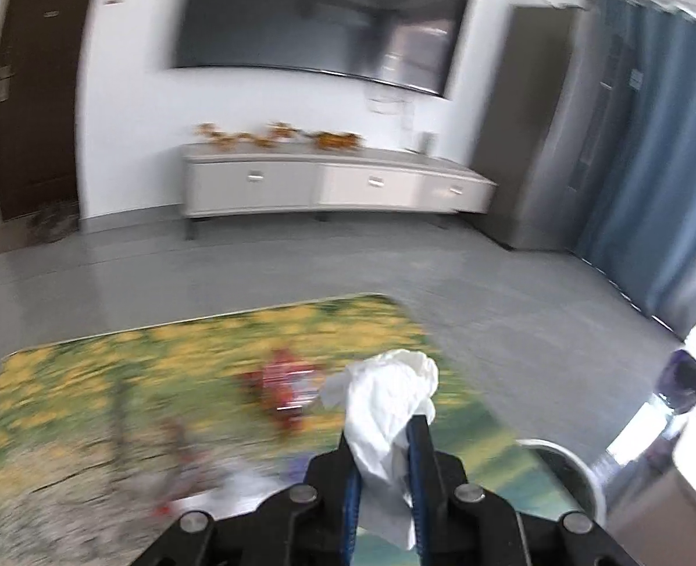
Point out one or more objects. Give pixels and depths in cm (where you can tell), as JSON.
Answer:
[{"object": "white round bin", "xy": [572, 475], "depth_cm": 50.8}, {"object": "flowered rug", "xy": [101, 405], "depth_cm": 28.7}, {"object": "cardboard box", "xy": [677, 527]}, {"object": "crumpled white tissue", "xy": [386, 405], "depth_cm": 10.3}]

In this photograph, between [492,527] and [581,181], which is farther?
[581,181]

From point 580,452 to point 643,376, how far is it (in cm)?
80.7

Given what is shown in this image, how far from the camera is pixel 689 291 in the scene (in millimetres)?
1551

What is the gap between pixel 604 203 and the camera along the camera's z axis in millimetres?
2139

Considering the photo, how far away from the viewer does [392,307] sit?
1.666 feet

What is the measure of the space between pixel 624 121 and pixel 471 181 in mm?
1347

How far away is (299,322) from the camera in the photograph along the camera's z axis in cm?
44.9

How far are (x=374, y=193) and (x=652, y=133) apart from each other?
2.011m

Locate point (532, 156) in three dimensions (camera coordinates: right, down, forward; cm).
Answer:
(107.6, -79.8, 185.3)

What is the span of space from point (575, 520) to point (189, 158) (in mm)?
1638

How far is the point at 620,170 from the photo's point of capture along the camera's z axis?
197.3 cm

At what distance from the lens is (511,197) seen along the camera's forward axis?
6.711 ft

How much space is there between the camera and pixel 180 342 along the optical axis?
15.13 inches

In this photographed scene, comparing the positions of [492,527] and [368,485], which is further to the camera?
[368,485]

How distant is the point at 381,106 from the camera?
74.93 inches

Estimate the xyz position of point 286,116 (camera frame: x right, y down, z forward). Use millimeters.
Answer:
(-333, -877, 1720)

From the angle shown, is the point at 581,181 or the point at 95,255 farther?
the point at 581,181
